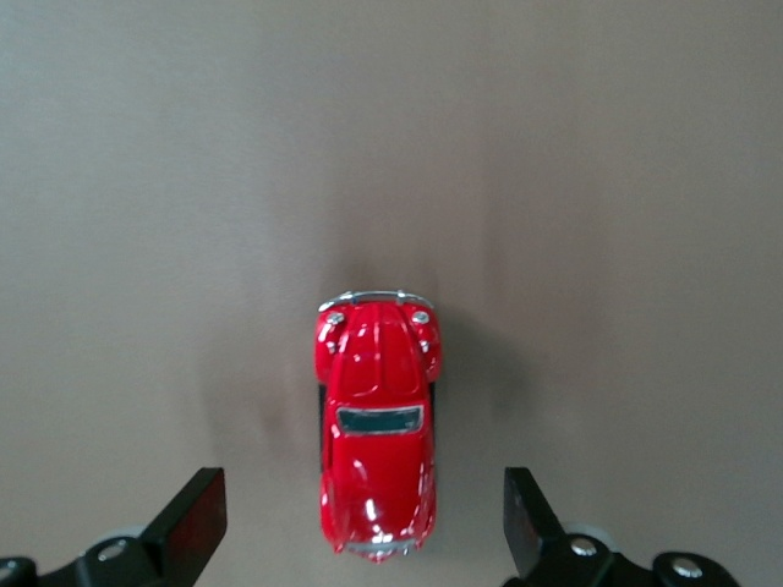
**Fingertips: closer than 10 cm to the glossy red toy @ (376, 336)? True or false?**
True.

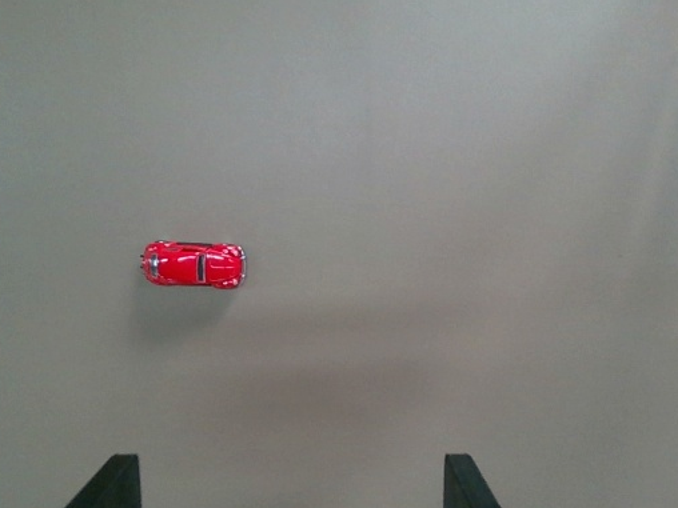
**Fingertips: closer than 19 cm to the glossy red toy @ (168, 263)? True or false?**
False.

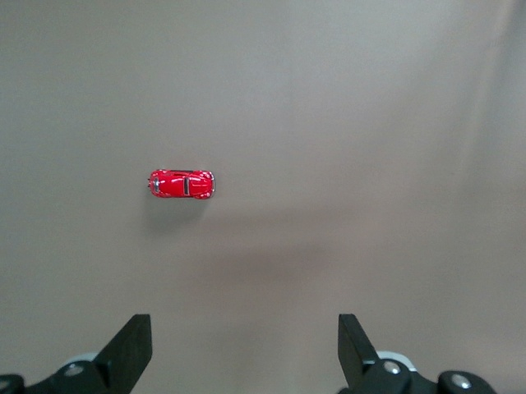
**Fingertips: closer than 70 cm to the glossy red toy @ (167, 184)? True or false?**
True.

